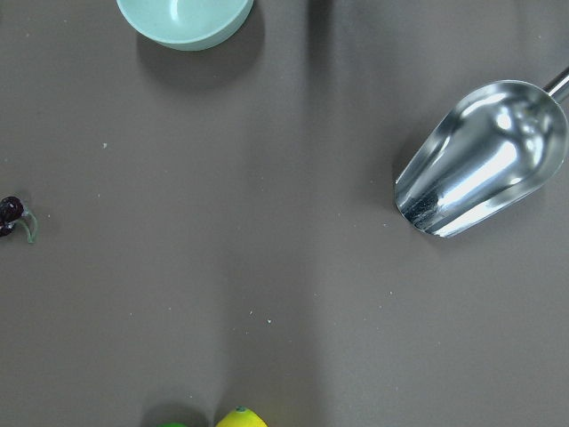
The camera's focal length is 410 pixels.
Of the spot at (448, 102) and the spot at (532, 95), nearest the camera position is the spot at (532, 95).
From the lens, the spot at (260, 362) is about 39.1 cm away.
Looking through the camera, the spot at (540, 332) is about 36.0 cm away.
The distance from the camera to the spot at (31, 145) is 43.7 cm.
